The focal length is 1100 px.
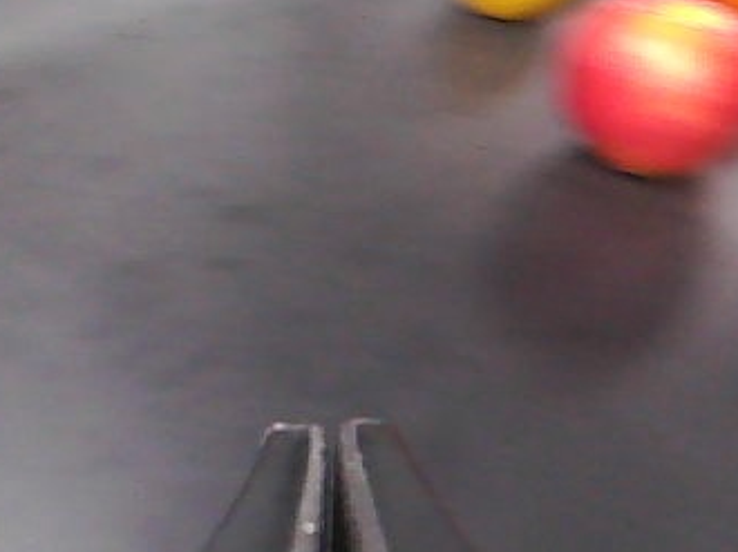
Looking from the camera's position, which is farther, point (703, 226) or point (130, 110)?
point (130, 110)

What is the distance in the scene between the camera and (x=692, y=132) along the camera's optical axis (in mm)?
537

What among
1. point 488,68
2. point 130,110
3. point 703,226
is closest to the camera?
point 703,226

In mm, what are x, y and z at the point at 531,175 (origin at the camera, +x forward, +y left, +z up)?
(578, -85, 53)

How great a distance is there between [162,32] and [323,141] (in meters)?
0.167

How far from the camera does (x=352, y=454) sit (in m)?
0.113

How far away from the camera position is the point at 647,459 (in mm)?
401

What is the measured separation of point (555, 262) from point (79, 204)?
0.761ft

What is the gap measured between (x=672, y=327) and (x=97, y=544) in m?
0.238

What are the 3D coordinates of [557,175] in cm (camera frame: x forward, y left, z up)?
(57.9, -9.9, 5.3)

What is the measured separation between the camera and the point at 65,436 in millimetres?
415

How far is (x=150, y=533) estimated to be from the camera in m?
0.383

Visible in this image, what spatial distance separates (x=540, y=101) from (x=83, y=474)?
1.177 feet

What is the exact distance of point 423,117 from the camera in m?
0.622

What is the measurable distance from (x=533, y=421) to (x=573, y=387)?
0.084 ft

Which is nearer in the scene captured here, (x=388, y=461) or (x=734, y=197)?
(x=388, y=461)

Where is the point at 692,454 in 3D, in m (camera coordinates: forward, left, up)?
(0.405, -0.115, -0.064)

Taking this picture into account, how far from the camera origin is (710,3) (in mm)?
693

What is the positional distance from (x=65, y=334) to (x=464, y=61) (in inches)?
12.84

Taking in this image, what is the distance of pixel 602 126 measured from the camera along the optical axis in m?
0.542

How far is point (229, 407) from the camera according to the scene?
433 mm

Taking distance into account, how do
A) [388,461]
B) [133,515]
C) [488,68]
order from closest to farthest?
[388,461], [133,515], [488,68]

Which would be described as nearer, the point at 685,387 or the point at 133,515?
the point at 133,515
